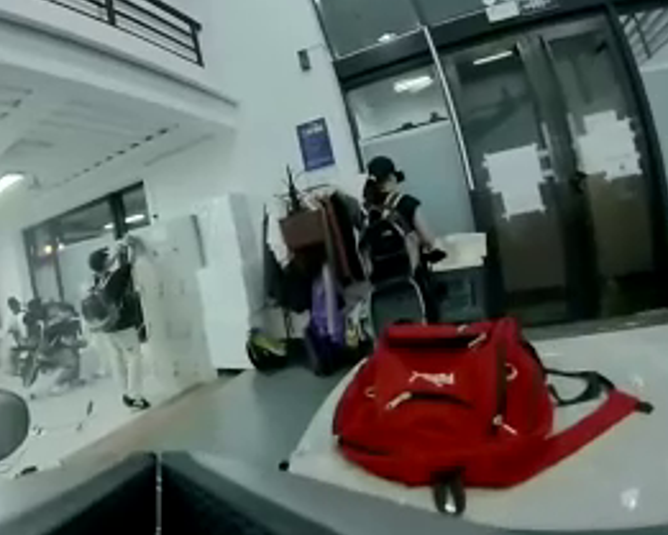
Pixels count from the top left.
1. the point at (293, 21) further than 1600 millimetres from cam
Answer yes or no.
Yes.
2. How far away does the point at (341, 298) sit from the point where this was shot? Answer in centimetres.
322.0 centimetres.
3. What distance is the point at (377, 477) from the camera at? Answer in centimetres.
56.3 centimetres.
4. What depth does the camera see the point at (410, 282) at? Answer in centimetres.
228.6 centimetres.
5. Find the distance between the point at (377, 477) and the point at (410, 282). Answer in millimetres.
1770 millimetres.
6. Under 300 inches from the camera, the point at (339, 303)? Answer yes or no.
Yes.
